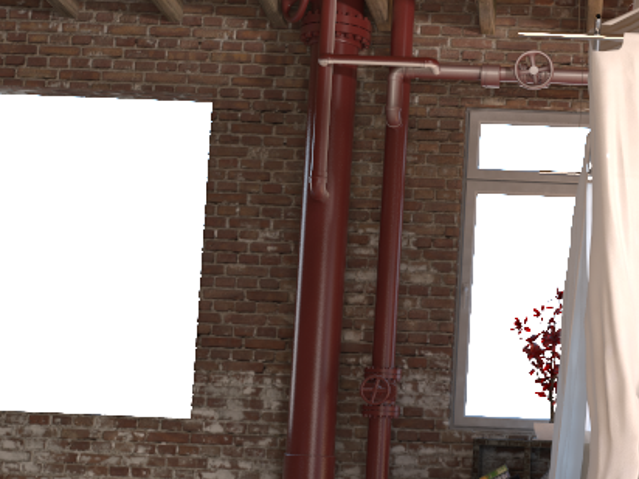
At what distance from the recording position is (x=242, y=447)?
762cm

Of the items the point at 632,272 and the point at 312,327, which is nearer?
the point at 632,272

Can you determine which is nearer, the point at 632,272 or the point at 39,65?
the point at 632,272

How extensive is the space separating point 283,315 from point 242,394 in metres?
0.48

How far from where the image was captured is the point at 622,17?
4018 millimetres

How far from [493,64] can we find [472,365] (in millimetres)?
1647

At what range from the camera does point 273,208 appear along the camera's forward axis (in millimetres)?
7764

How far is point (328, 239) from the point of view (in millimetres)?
7375

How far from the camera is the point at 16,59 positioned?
815 cm

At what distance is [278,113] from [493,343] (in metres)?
1.76

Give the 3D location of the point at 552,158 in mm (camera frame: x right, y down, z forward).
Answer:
(1295, -457, 7607)

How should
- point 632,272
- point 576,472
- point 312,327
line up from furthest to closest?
point 312,327
point 576,472
point 632,272

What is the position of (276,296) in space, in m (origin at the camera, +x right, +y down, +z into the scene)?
(-0.23, 0.32, 7.69)

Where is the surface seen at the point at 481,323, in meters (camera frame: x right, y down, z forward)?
(0.89, 0.46, 7.55)

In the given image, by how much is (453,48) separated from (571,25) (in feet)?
2.20

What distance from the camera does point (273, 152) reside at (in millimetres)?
7810

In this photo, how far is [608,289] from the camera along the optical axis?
12.7 ft

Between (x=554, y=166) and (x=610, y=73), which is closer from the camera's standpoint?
(x=610, y=73)

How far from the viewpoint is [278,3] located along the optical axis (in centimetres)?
768

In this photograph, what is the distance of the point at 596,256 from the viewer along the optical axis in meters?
3.96

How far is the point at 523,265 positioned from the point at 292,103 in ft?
5.18

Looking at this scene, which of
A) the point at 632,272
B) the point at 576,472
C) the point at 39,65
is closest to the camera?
the point at 632,272

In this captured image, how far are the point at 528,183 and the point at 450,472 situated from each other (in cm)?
165
